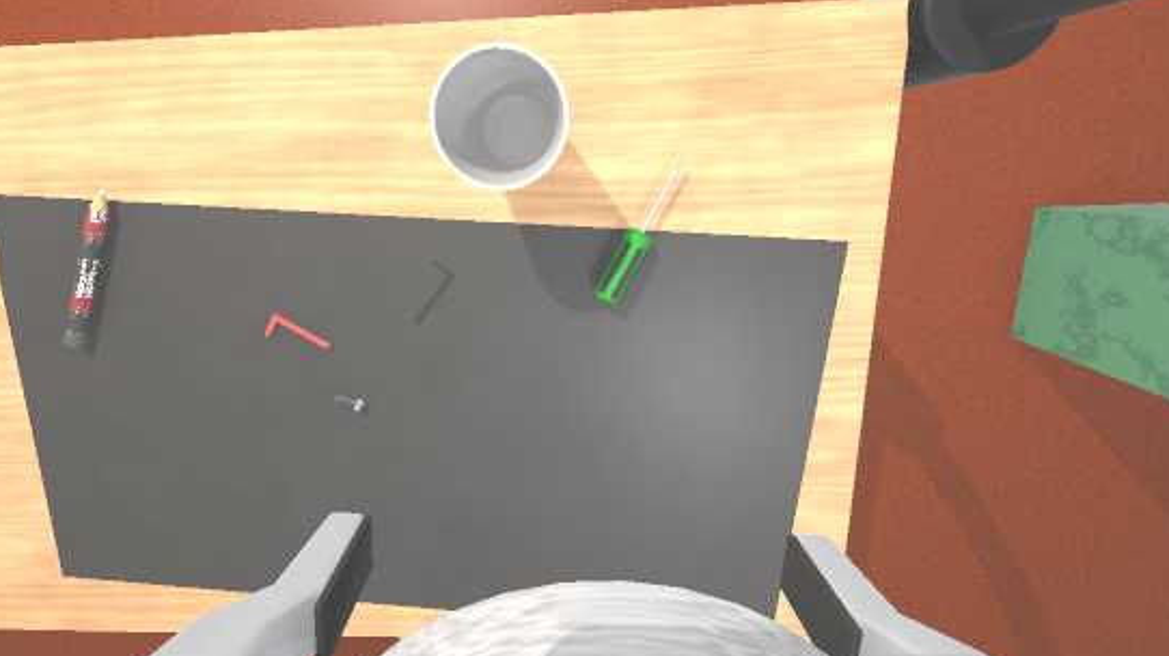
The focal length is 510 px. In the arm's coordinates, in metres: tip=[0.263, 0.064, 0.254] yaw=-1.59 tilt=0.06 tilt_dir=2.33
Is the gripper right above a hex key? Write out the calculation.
Hex key: pixel (436, 292)
Going straight down, the gripper lands at: (572, 278)
Error right in the picture ≈ -0.109 m
Error up in the picture ≈ -0.015 m
Picture right, in the arm's axes = (cos(yaw), sin(yaw)) = (cos(-1.59), sin(-1.59)) = (-0.019, -1.000)
Picture up, in the arm's axes = (-sin(yaw), cos(yaw)) = (1.000, -0.019)
Move = error right × picture right + error up × picture up = -0.109 × (-0.019, -1.000) + (-0.015) × (1.000, -0.019) = (-0.013, 0.109) m
Goal = tip + move = (0.263, 0.064) + (-0.013, 0.109) = (0.250, 0.173) m
Length of the move = √((-0.013)² + 0.109²) = 0.110 m
Lined up (within 0.02 m)? 0.110 ≥ 0.02, so no
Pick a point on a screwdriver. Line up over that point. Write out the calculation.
Screwdriver: pixel (628, 255)
Going straight down, the gripper lands at: (572, 278)
Error right in the picture ≈ 0.040 m
Error up in the picture ≈ 0.025 m
Picture right, in the arm's axes = (cos(yaw), sin(yaw)) = (cos(-1.59), sin(-1.59)) = (-0.019, -1.000)
Picture up, in the arm's axes = (-sin(yaw), cos(yaw)) = (1.000, -0.019)
Move = error right × picture right + error up × picture up = 0.040 × (-0.019, -1.000) + 0.025 × (1.000, -0.019) = (0.024, -0.040) m
Goal = tip + move = (0.263, 0.064) + (0.024, -0.040) = (0.287, 0.024) m
Length of the move = √(0.024² + (-0.040)²) = 0.047 m
Lined up to begin with (within 0.02 m)? 0.047 ≥ 0.02, so no
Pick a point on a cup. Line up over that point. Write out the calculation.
Cup: pixel (499, 115)
Going straight down, the gripper lands at: (572, 278)
Error right in the picture ≈ -0.060 m
Error up in the picture ≈ 0.122 m
Picture right, in the arm's axes = (cos(yaw), sin(yaw)) = (cos(-1.59), sin(-1.59)) = (-0.019, -1.000)
Picture up, in the arm's axes = (-sin(yaw), cos(yaw)) = (1.000, -0.019)
Move = error right × picture right + error up × picture up = -0.060 × (-0.019, -1.000) + 0.122 × (1.000, -0.019) = (0.123, 0.058) m
Goal = tip + move = (0.263, 0.064) + (0.123, 0.058) = (0.386, 0.122) m
Length of the move = √(0.123² + 0.058²) = 0.136 m
Lined up to begin with (within 0.02 m)? 0.136 ≥ 0.02, so no
